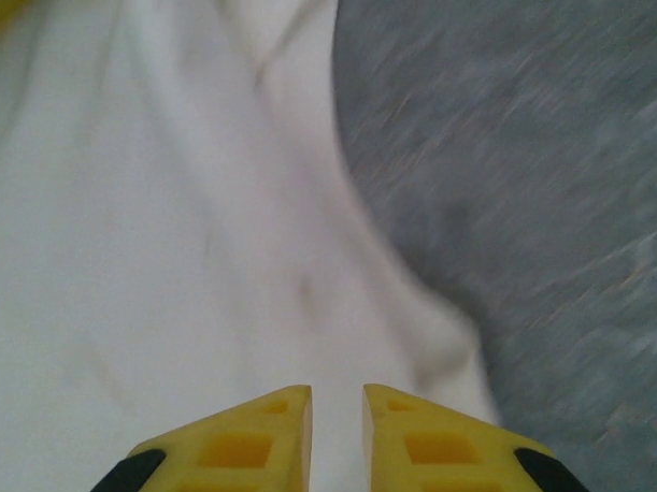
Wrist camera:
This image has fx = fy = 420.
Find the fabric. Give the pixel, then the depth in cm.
(150,260), 18 cm
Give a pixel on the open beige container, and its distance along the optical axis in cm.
No open beige container in view, so I can't say.
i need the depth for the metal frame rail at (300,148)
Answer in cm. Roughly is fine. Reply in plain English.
This image doesn't seem to have a metal frame rail in it.
